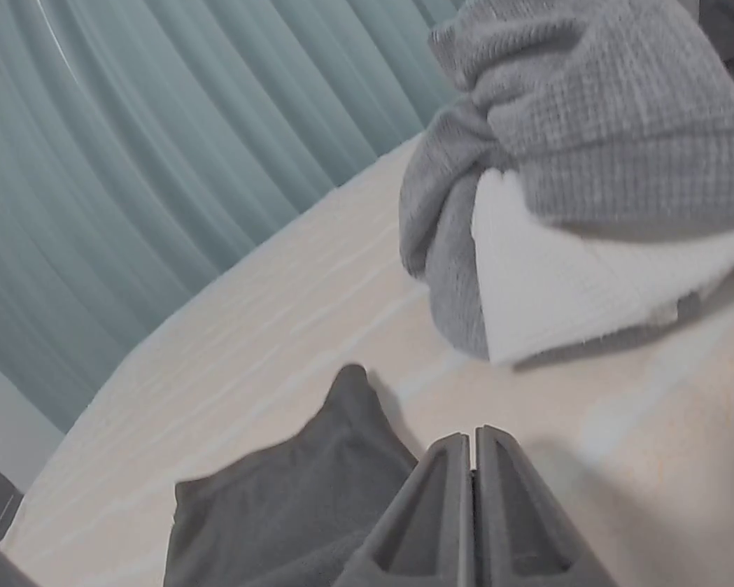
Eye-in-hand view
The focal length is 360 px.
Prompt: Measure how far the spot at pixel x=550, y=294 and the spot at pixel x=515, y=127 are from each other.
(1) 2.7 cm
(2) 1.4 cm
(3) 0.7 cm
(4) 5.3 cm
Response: 4

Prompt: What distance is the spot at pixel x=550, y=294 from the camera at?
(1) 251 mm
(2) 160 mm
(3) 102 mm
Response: 3

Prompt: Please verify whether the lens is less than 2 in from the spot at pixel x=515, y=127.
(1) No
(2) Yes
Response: 1

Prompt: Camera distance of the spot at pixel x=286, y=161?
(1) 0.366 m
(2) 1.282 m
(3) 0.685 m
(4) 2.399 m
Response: 2

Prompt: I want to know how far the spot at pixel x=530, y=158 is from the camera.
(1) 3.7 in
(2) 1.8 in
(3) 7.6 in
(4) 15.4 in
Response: 1

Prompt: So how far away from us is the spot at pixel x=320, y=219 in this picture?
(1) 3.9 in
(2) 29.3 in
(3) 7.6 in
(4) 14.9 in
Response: 2

